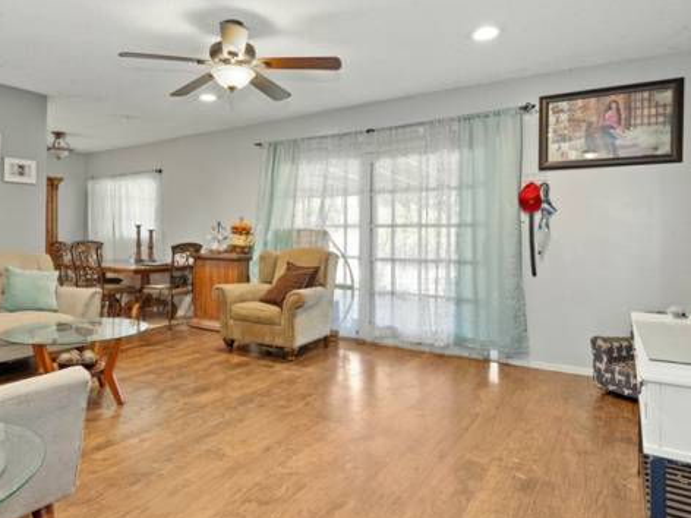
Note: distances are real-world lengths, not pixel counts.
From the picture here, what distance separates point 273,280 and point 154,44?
2536 mm

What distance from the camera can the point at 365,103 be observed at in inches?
195

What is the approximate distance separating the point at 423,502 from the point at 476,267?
267 centimetres

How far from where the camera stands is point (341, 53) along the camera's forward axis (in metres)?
3.53

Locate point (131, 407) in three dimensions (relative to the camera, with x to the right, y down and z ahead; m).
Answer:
(-1.35, 0.93, 2.86)

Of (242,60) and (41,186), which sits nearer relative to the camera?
(242,60)

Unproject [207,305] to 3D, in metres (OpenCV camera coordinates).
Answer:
(-1.61, 0.52, 5.33)

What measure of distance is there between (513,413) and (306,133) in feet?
11.6

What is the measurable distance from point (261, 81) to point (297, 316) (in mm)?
2015

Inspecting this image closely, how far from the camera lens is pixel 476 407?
10.6ft

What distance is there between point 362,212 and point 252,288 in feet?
4.54

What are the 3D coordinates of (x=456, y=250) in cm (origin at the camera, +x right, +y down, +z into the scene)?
(96, -8, 453)

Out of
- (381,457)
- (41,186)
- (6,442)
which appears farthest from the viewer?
(41,186)

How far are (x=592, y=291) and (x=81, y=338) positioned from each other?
376cm

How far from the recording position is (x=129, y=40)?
3.11m

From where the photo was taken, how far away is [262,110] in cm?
508

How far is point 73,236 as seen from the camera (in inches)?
300

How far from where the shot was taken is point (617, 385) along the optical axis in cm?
349

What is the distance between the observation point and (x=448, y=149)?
4.56m

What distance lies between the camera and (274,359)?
4.23 meters

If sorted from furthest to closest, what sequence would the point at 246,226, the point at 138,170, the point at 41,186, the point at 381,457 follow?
the point at 138,170, the point at 246,226, the point at 41,186, the point at 381,457

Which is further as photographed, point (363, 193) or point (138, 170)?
point (138, 170)

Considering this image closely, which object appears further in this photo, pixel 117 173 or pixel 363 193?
pixel 117 173
